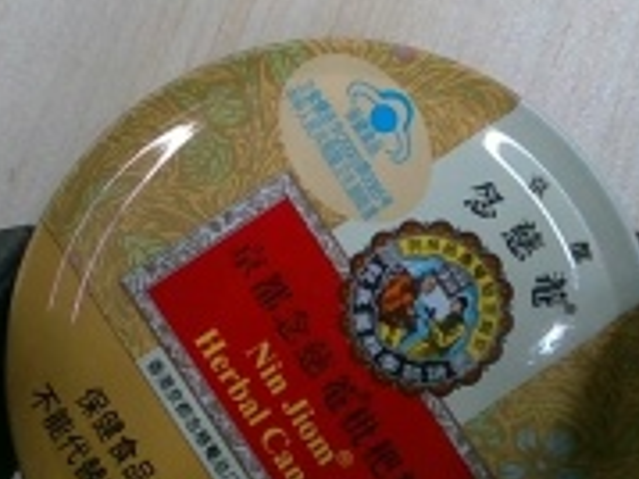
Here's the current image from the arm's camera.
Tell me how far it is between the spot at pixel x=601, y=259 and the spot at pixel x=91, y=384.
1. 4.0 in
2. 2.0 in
2
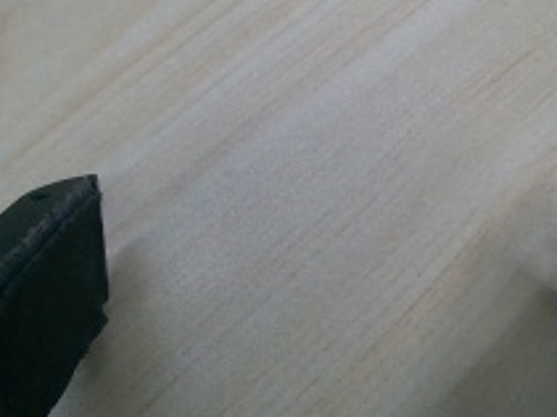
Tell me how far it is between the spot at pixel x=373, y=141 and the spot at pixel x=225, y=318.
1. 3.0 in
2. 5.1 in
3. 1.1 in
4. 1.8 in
4
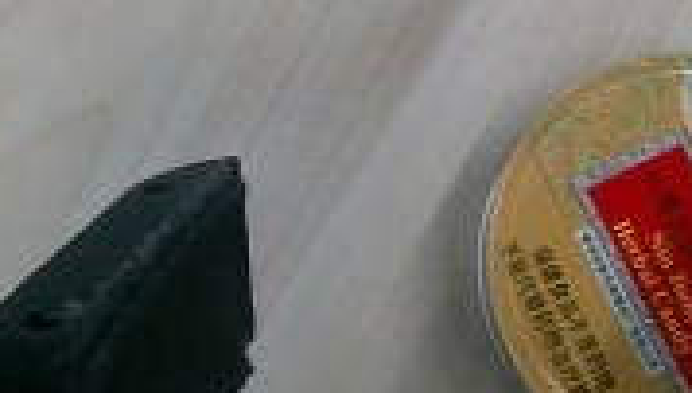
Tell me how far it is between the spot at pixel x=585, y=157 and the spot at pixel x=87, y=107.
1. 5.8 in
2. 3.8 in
2
